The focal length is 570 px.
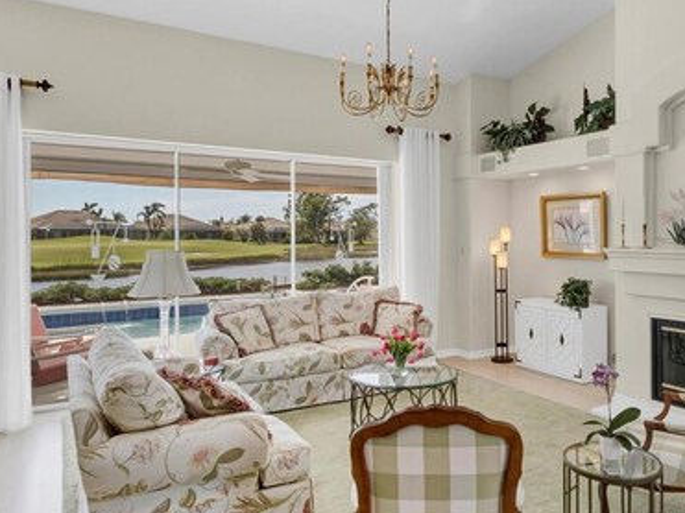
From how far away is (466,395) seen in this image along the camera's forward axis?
531 centimetres

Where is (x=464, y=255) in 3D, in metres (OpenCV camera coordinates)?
(1.51, -0.01, 6.91)

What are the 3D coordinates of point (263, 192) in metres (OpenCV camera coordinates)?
(-0.81, -0.69, 6.28)

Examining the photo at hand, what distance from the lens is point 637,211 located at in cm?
442

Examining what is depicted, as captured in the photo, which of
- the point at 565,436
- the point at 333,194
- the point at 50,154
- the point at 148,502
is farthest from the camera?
the point at 333,194

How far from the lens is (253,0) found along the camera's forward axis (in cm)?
518

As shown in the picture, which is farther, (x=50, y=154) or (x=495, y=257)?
(x=495, y=257)

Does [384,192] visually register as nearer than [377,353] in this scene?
No

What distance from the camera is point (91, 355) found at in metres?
3.48

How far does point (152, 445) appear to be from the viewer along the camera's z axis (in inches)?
105

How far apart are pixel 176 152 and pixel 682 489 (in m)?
5.00

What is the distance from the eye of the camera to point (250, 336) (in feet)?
17.9

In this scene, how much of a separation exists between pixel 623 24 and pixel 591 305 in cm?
281

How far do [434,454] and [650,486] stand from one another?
0.98m

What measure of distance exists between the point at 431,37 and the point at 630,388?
13.1 ft

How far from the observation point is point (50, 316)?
219 inches

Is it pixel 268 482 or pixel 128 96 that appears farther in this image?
pixel 128 96

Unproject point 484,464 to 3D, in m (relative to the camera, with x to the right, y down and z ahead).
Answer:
(0.46, 0.66, 1.82)

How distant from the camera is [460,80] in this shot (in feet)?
22.4

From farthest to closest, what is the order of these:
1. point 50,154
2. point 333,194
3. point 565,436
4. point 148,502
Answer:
point 333,194
point 50,154
point 565,436
point 148,502

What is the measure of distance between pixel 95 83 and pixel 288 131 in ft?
5.87

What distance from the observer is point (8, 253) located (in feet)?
16.2

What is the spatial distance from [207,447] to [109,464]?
1.23 feet
